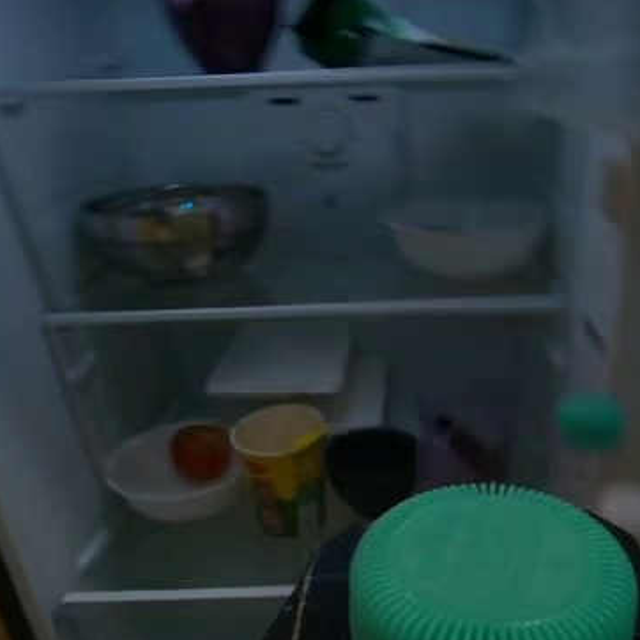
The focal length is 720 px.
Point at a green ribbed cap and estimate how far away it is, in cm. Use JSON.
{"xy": [494, 596], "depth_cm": 6.5}
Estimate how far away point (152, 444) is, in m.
0.756
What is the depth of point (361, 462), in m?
0.679
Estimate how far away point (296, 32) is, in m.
0.582
